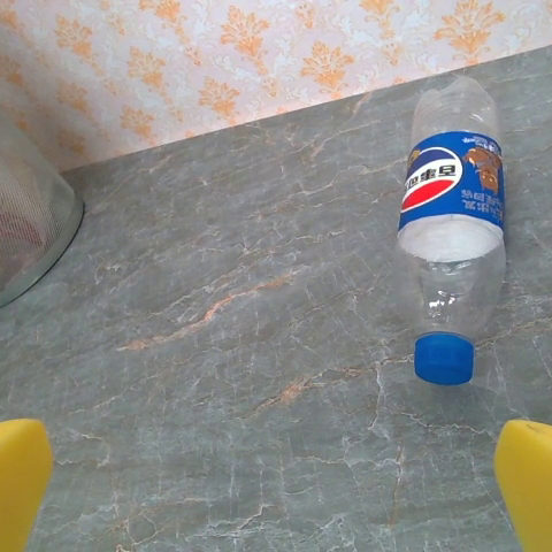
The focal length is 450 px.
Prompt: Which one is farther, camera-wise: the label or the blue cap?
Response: label

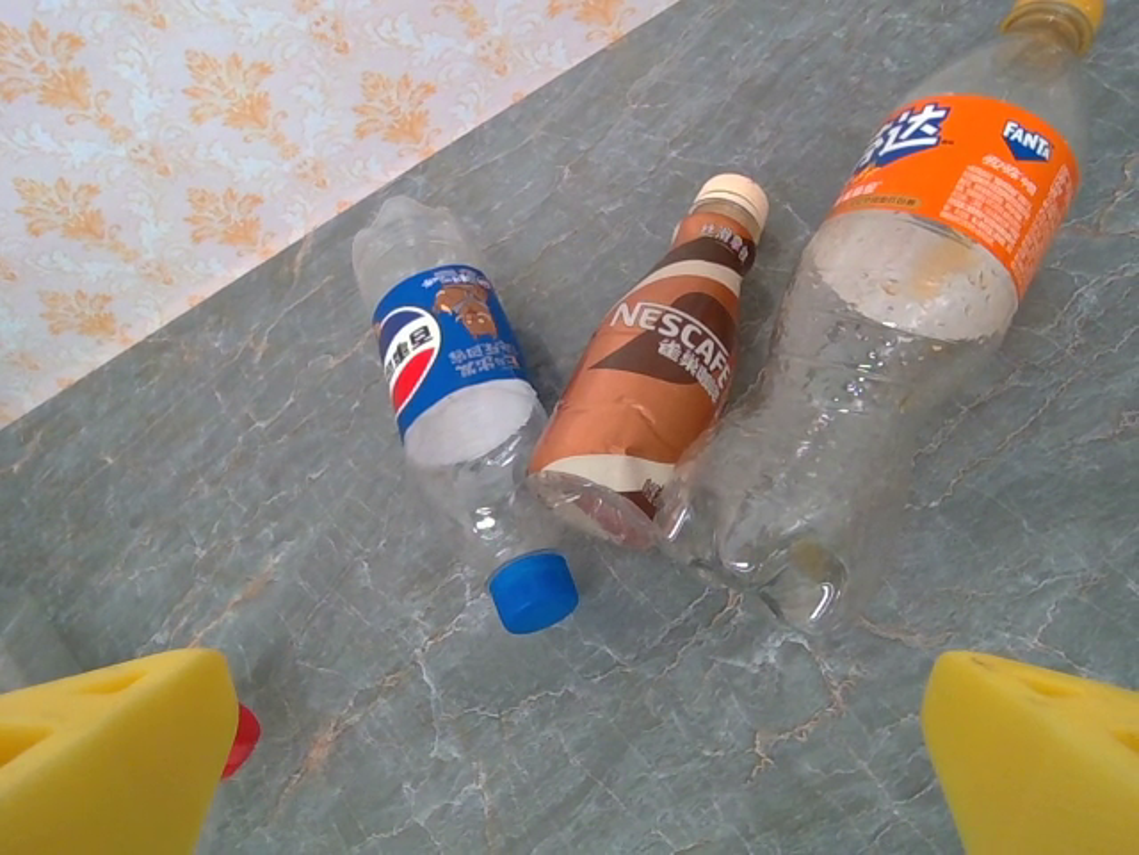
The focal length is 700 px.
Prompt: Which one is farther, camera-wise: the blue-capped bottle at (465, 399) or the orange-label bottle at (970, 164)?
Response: blue-capped bottle

